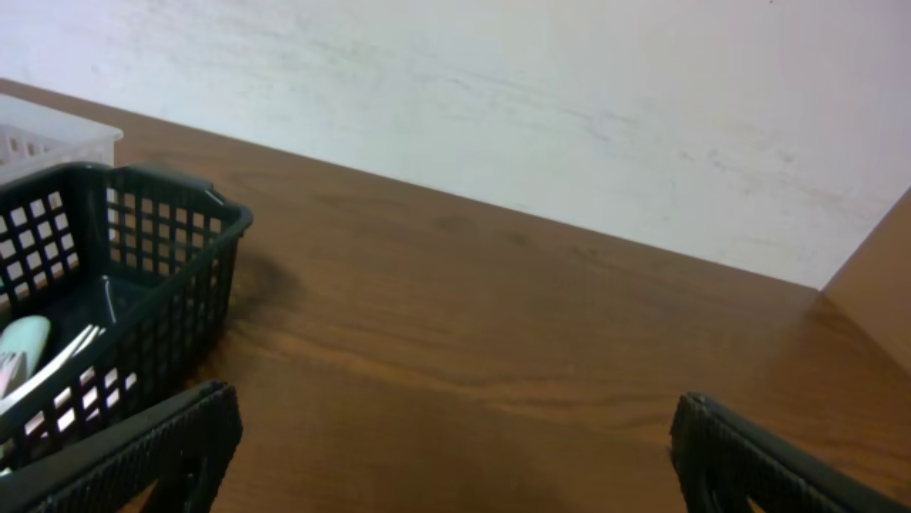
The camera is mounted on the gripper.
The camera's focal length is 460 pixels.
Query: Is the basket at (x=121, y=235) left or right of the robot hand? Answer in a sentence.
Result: Horizontally, the basket at (x=121, y=235) is offset from the gripper to the left.
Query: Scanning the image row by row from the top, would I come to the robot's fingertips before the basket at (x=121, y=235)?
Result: No.
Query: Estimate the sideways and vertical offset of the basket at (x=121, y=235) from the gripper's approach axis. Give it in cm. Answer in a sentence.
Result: It's 23.1 cm left and 4.9 cm down in the gripper's frame.
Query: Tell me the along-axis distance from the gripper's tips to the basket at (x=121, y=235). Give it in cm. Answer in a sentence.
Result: The axial distance from the jaws to the basket at (x=121, y=235) is 22.2 cm.
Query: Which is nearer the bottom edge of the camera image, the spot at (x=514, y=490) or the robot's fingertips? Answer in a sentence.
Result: The spot at (x=514, y=490) is closer to the bottom edge than the robot's fingertips.
